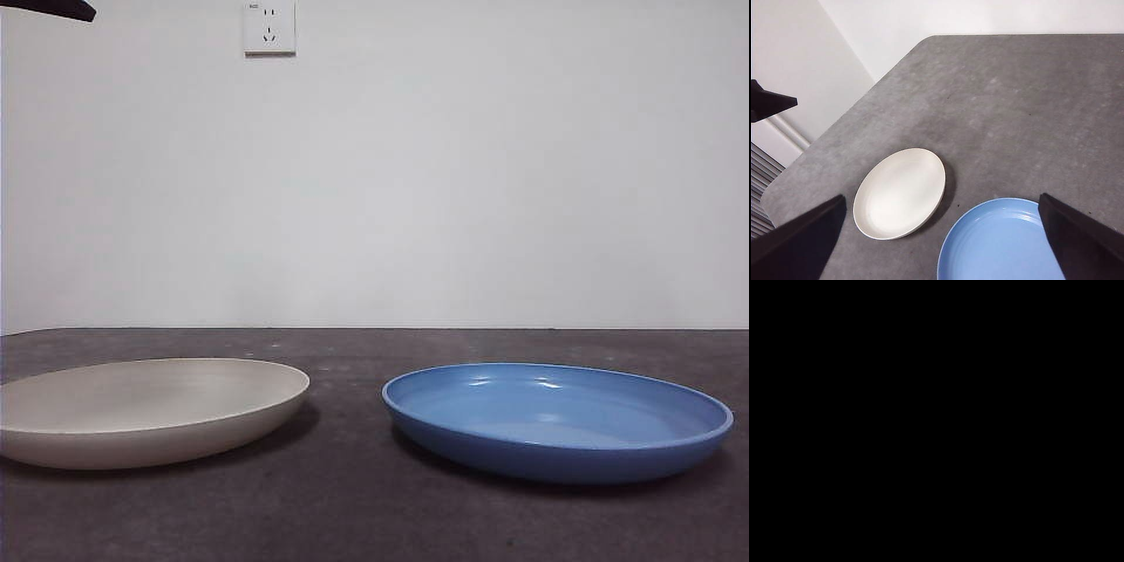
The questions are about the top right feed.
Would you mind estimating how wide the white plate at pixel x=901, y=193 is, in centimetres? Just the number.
19.9
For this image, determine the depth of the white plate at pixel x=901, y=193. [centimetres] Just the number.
53.3
